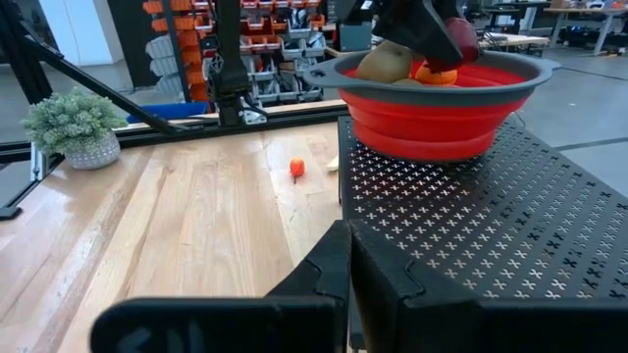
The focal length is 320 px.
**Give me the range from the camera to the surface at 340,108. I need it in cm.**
85 cm

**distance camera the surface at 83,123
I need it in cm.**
56 cm

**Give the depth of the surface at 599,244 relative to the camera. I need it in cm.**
20 cm

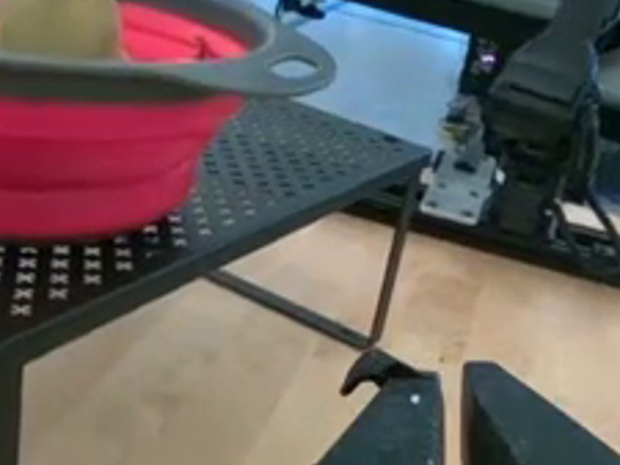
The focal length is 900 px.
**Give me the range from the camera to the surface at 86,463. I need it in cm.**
43 cm

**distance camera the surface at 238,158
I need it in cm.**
45 cm

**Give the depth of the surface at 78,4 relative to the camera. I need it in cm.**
30 cm

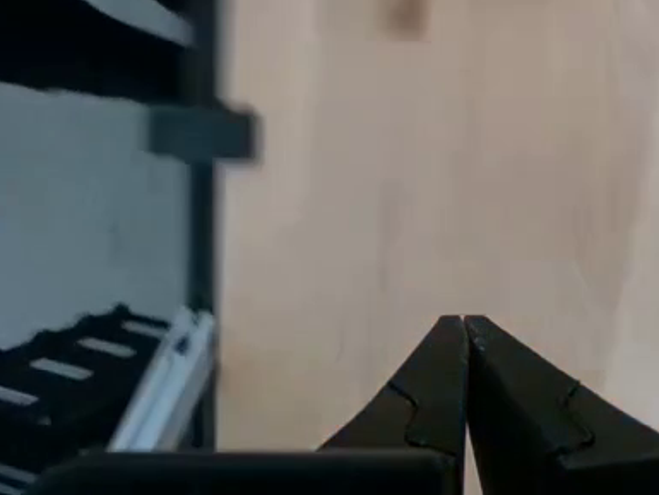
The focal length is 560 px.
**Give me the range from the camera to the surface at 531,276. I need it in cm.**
22 cm

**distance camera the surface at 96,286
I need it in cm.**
109 cm

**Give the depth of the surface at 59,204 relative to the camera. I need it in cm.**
108 cm

